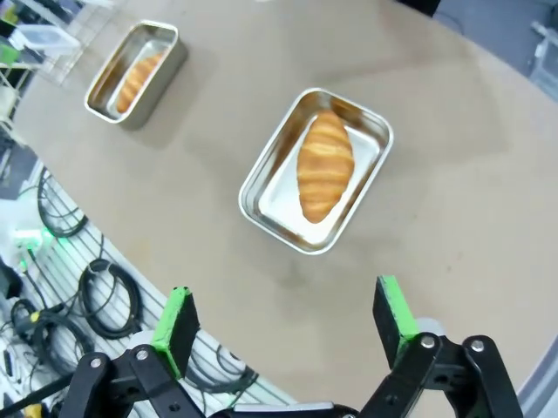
Q: Depth of pixel x=89, y=173 minus depth of pixel x=502, y=266? (in cm) Round it. Tell me briefly.
A: Roughly 15 cm.
Q: Which is nearer in depth, pixel x=72, y=272 or pixel x=132, y=93? Tell me briefly.
A: Pixel x=132, y=93.
Q: distance from camera to pixel x=507, y=16? (in cm) Round it. Tell me briefly.
A: Estimated at 124 cm.
Q: Pixel x=133, y=271 is less than 43 cm from camera, true? Yes or no?
A: No.
Q: Pixel x=248, y=291: less than 20 cm from camera? Yes or no?
A: No.
Q: Straight-line distance, pixel x=248, y=291 to pixel x=507, y=16? (in cm) Round it. Tell me briefly.
A: About 207 cm, straight-line.
